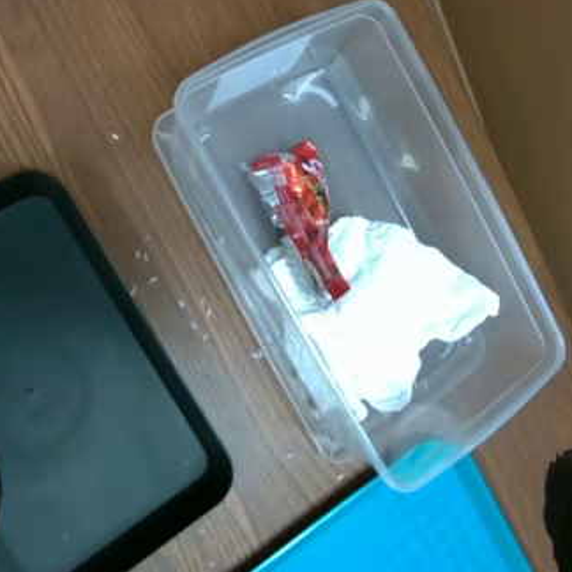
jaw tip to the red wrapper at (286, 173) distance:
0.386 metres
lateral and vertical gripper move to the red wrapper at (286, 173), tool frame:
0.008 metres to the right; 0.062 metres down
